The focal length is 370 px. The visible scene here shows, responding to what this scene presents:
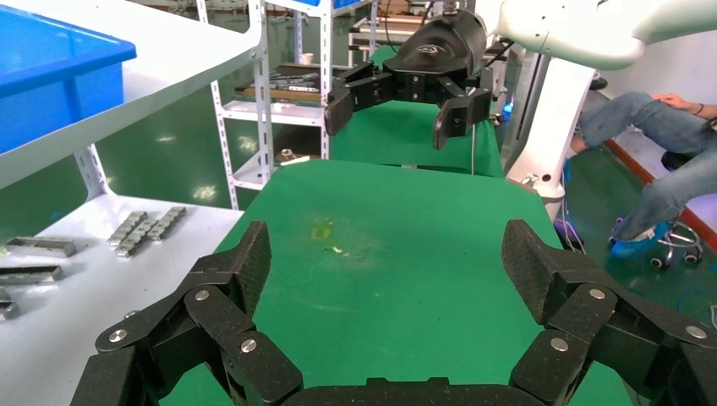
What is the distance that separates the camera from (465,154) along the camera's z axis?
4.595 feet

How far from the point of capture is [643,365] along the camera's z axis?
9.7 centimetres

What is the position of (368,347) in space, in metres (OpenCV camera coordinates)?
(0.011, 0.180, 0.472)

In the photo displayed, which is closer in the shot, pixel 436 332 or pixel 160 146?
pixel 436 332

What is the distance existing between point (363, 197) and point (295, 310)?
0.317 metres

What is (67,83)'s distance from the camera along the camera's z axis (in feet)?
1.020

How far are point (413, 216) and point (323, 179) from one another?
0.728 feet

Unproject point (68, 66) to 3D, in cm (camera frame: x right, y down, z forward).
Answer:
(-24.3, -11.8, 30.4)

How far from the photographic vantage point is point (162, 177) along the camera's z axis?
241.7cm

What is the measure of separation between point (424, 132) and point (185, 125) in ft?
8.029

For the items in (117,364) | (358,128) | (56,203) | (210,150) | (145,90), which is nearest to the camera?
(117,364)

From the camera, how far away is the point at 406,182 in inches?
32.56

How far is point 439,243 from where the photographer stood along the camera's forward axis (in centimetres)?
65.7

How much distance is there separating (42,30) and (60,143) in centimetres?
11.7

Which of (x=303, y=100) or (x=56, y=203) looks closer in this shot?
(x=303, y=100)

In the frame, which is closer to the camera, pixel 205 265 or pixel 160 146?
pixel 205 265

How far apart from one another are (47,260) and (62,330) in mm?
200

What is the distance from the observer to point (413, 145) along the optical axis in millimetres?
1430

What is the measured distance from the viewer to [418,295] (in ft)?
1.806

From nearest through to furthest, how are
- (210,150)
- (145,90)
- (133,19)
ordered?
(145,90) < (133,19) < (210,150)

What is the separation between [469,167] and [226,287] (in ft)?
4.538

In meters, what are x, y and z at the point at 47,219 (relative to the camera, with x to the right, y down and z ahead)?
(-1.735, 0.067, 2.028)

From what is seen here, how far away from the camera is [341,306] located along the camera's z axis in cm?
52.5
